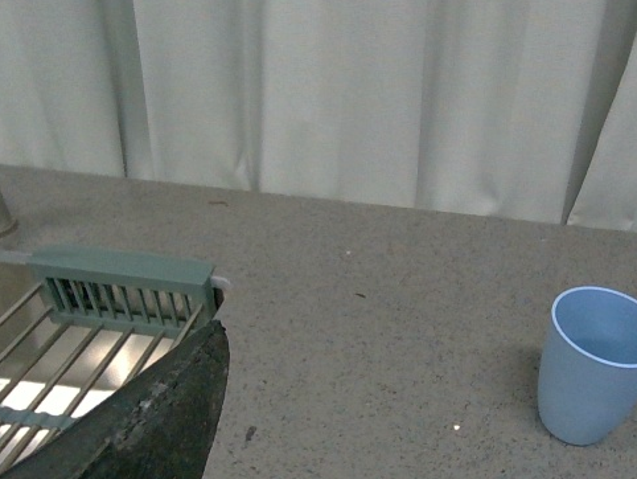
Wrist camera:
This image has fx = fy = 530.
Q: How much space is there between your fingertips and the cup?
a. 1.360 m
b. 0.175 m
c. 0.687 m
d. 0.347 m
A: d
